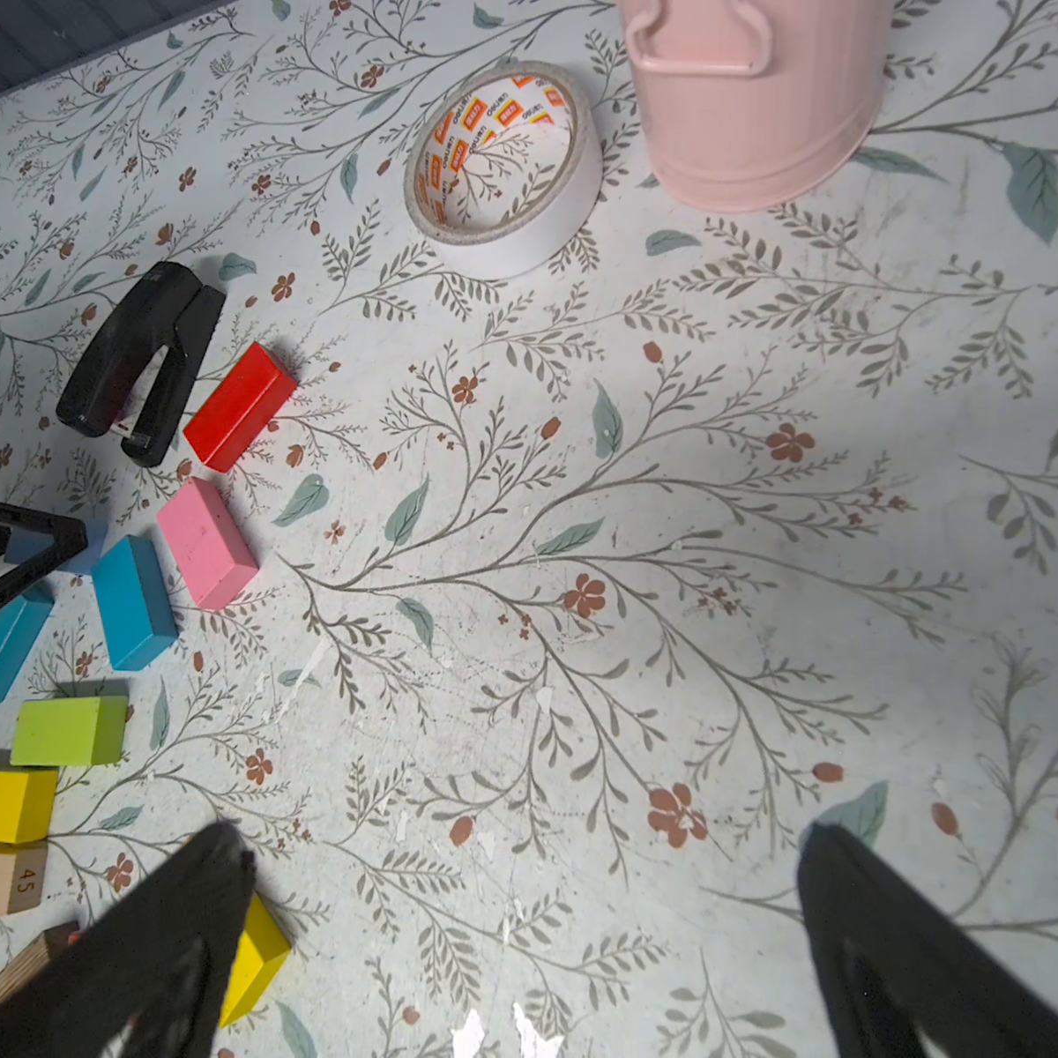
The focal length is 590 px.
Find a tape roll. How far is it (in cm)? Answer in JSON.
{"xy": [504, 160], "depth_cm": 29.8}
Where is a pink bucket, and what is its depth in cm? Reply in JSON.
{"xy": [757, 75], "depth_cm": 18.8}
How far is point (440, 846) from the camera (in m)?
0.224
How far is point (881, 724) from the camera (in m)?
0.184
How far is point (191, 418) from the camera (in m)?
0.338
